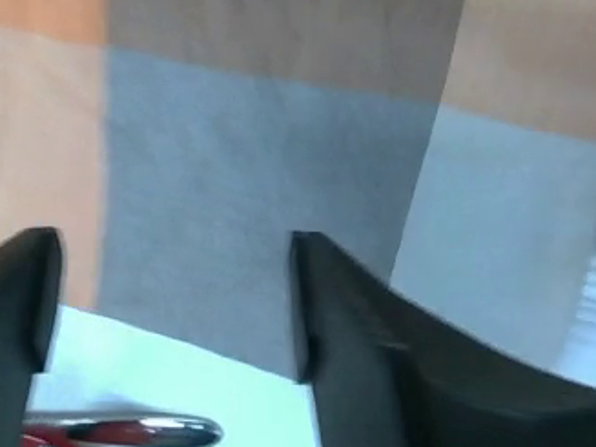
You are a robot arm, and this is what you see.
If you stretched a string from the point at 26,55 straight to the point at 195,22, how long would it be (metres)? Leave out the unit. 0.060
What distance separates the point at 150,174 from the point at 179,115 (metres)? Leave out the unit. 0.024
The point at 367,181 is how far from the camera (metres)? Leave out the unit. 0.216
